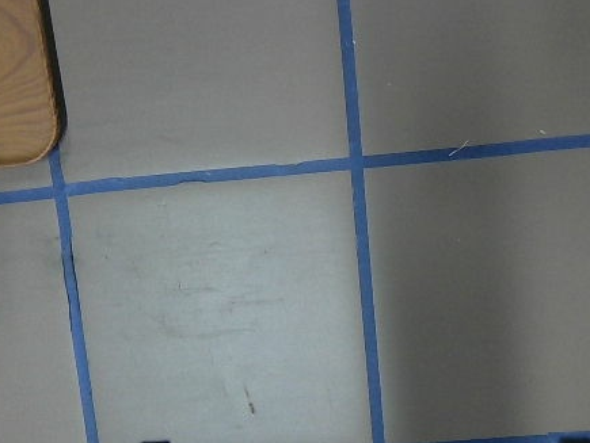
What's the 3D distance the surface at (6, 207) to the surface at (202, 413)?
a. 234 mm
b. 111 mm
a
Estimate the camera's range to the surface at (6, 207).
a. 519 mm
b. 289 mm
a
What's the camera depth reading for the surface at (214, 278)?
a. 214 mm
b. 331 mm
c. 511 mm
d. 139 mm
c
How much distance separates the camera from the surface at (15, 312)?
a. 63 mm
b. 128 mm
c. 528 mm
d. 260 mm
c
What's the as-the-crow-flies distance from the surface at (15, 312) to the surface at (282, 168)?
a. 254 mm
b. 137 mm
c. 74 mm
a
